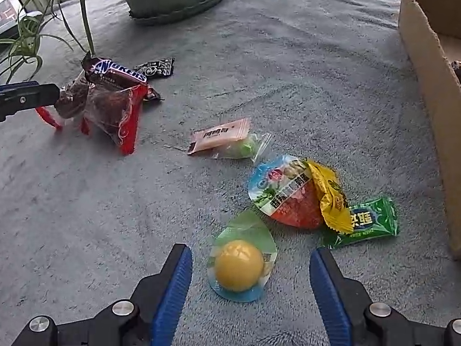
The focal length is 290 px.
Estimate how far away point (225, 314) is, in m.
0.146
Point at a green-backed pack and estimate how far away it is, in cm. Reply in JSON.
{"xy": [373, 218], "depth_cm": 15.5}
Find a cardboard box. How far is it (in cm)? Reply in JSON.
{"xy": [447, 23], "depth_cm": 22.6}
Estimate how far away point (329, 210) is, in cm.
14.6
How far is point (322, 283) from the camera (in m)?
0.097
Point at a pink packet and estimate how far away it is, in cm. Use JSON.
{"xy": [236, 130], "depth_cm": 19.7}
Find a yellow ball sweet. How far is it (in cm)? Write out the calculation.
Location: (239, 265)
Edge pixels: (220, 253), (257, 280)
Apparent size = sqrt((257 - 220)^2 + (280 - 253)^2) = 46 px
Real size ≈ 2.4 cm
Depth = focal length * real size / apparent size = 290 * 2.4 / 46 = 15.1 cm
